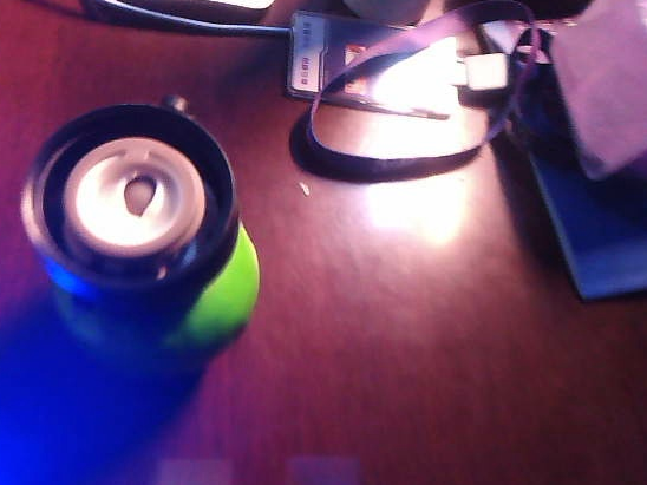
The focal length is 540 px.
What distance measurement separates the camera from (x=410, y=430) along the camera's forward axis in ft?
0.848

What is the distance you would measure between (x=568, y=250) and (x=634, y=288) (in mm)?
42

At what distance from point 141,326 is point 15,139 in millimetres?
156

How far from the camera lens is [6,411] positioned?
0.748 ft

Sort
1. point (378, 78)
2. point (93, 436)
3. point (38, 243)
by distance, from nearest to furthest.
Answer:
1. point (38, 243)
2. point (93, 436)
3. point (378, 78)

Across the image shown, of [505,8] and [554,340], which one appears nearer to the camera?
[554,340]

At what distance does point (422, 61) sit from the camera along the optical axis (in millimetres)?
343

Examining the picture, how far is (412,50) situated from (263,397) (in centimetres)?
22.9

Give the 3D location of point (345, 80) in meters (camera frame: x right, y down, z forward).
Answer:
(0.013, -0.098, 0.328)

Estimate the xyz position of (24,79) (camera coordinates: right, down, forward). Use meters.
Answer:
(-0.163, -0.089, 0.291)

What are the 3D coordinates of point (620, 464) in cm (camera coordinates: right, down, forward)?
(14.9, 11.2, 27.3)

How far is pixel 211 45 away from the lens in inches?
12.79

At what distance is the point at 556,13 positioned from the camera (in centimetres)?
38.3

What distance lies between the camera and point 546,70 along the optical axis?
13.59 inches

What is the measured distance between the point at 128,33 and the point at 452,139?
20.3 centimetres

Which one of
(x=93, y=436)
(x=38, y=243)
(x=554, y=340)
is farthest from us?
(x=554, y=340)

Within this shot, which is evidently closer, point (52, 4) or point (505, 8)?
point (52, 4)

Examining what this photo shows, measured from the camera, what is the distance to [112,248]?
0.154m

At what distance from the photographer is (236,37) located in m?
0.331

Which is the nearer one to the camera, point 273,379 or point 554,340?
point 273,379

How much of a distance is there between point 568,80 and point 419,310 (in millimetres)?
163

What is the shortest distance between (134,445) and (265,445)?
5.7 centimetres

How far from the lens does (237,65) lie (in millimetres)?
323
